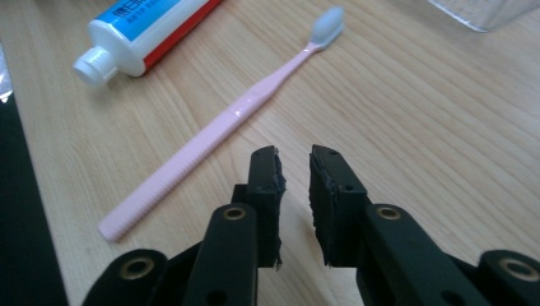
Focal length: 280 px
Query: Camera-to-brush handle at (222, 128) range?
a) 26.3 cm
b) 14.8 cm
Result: b
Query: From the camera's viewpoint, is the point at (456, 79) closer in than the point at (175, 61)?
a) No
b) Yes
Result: b
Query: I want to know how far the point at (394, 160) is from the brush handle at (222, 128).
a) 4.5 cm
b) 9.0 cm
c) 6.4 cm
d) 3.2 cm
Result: b
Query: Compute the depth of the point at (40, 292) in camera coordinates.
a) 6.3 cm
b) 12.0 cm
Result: b
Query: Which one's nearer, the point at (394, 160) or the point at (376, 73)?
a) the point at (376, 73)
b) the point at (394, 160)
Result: b
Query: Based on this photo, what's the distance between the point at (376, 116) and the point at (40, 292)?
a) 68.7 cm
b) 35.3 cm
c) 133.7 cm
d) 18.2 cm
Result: d
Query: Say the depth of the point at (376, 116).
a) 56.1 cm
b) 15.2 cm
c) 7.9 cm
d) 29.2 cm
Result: b
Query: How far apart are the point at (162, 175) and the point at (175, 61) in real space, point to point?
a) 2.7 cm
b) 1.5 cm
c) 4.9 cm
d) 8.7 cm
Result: d
